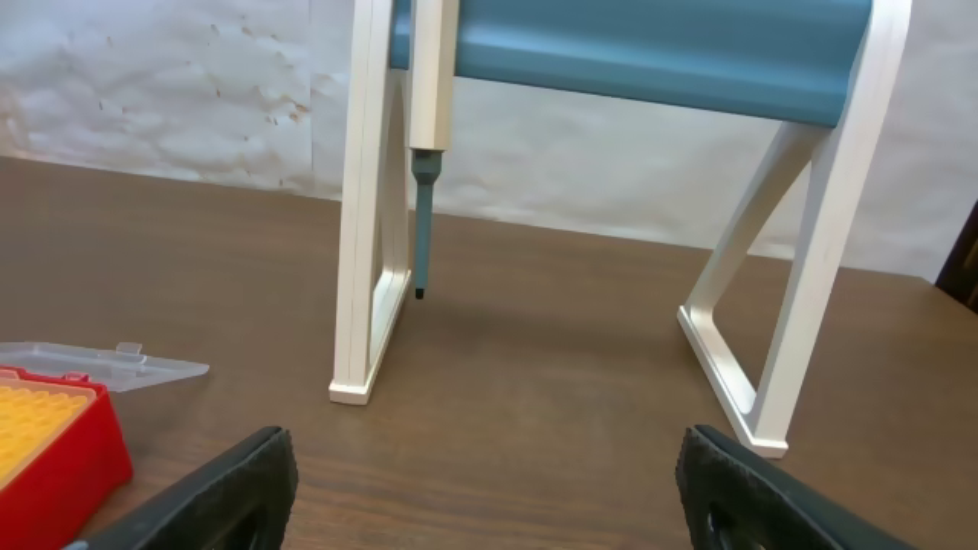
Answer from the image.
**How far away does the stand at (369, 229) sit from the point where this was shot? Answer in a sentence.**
Its depth is about 307 mm.

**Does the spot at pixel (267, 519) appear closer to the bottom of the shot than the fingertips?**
Yes.

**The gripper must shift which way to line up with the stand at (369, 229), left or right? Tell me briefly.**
Left for the stand at (369, 229).

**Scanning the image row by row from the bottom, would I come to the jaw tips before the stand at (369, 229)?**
Yes.

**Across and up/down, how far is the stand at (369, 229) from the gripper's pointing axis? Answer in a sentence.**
Move 76 mm to the left and 43 mm down.

